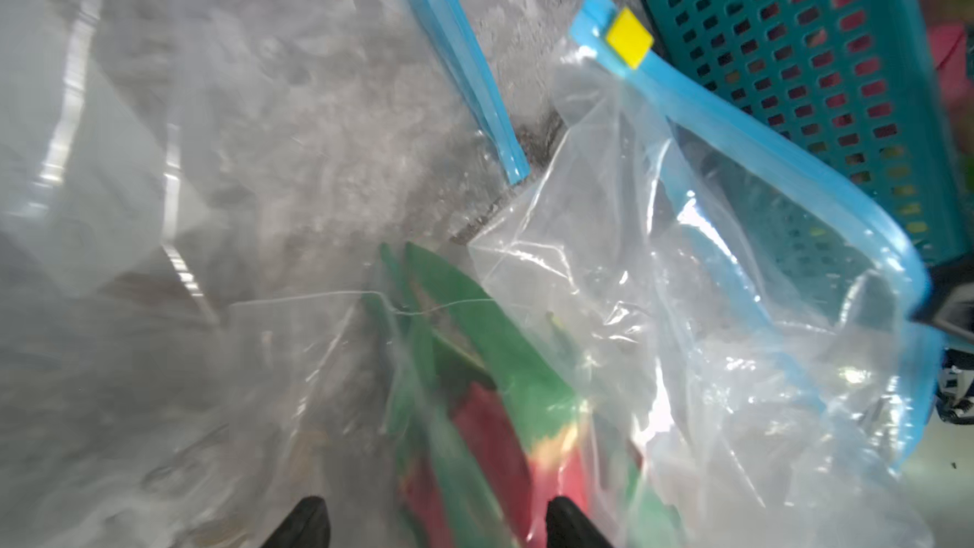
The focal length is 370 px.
After the wrist spins the camera 180 degrees about its viewing axis, where does the teal plastic basket near <824, 67> appear, left or right?
Answer: left
Which way should the camera turn, left or right, for the teal plastic basket near <824, 67> to still be visible after whatever is at the centre of the current view has left the frame?
Answer: right
